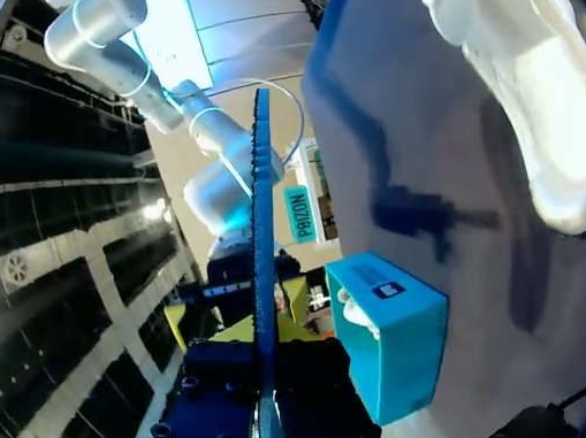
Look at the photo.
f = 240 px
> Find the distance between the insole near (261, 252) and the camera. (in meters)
0.086 meters
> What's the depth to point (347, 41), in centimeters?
42.4 centimeters
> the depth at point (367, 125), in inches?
19.7 inches
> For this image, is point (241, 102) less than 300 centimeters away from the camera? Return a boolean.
true
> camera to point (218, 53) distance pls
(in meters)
1.785 meters
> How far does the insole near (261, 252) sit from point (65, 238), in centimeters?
484.4 centimeters
